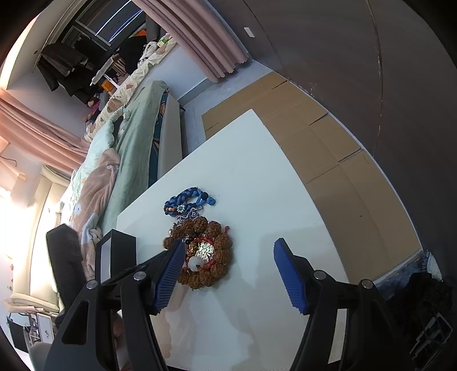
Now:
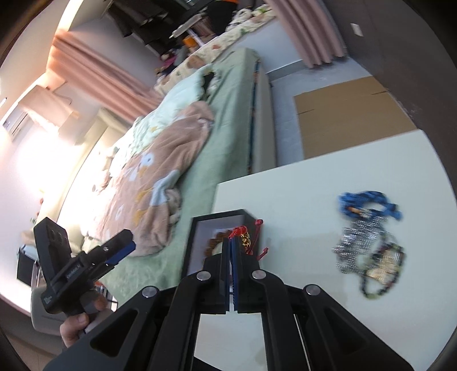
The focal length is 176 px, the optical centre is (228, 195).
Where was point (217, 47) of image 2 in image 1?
[130, 86]
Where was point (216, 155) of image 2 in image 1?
[118, 194]
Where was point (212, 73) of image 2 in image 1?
[121, 117]
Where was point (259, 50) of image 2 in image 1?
[166, 79]
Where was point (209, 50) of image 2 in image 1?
[124, 91]
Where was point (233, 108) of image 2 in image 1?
[132, 148]
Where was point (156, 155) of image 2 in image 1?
[82, 204]
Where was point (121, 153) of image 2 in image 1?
[66, 207]
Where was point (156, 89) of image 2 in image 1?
[86, 139]
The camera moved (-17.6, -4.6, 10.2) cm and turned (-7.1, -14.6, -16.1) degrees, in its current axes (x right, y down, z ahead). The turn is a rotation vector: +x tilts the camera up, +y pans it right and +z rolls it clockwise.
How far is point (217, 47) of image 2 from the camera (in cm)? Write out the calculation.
Match in image 1: (130, 86)
Lens distortion: too large to triangulate
Depth ≈ 117.5 cm
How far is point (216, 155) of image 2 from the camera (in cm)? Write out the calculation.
Match in image 1: (118, 194)
Lens distortion: too large to triangulate
Depth ≈ 48.4 cm
